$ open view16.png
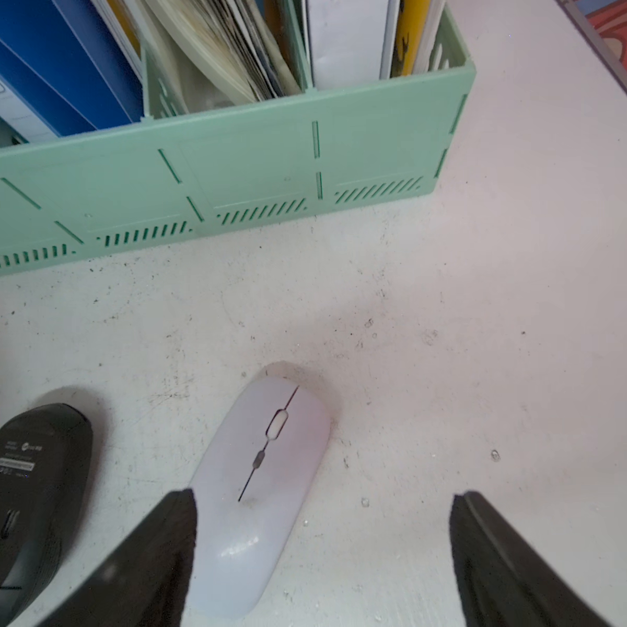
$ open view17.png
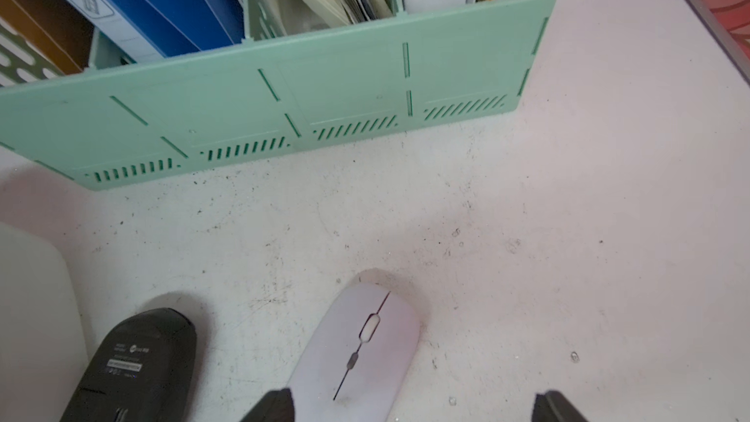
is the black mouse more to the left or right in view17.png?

left

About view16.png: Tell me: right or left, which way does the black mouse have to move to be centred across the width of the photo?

right

